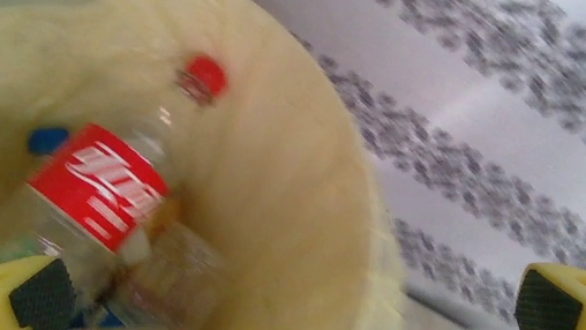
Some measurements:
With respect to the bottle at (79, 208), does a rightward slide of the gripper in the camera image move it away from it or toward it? away from it
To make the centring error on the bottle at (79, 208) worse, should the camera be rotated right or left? right
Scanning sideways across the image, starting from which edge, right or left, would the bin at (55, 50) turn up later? right
